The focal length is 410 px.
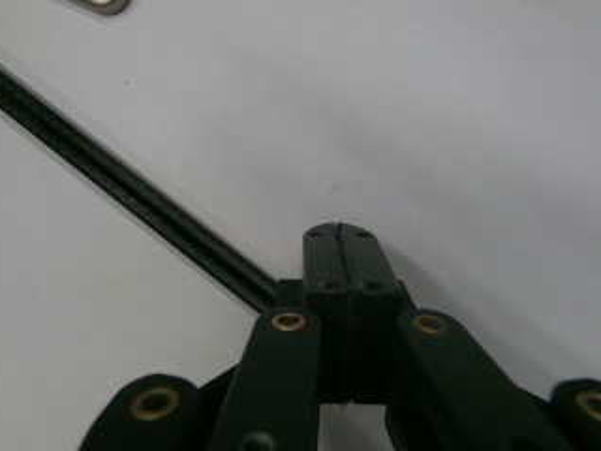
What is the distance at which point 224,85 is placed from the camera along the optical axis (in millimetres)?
133

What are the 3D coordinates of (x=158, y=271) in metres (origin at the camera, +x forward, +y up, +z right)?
(0.113, -0.013, -0.039)

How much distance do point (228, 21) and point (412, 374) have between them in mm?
130

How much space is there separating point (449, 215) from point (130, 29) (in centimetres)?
12.7

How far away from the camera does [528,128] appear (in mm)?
129

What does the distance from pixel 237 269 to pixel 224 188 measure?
0.115 ft

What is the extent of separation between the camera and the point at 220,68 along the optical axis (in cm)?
13.5

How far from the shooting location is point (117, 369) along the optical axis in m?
0.10

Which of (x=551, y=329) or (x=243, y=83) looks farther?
(x=243, y=83)

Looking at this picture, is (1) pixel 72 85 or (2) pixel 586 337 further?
(1) pixel 72 85

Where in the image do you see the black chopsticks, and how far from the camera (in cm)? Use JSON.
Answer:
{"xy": [87, 158], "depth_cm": 12.8}

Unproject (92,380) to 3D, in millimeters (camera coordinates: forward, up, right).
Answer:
(104, -40, -53)

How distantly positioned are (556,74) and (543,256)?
6.3 centimetres

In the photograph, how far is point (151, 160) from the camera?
0.12 meters

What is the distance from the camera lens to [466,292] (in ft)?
0.38

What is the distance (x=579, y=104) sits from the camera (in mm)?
130

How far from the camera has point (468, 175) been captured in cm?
12.6

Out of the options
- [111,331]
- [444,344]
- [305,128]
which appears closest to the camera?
[444,344]
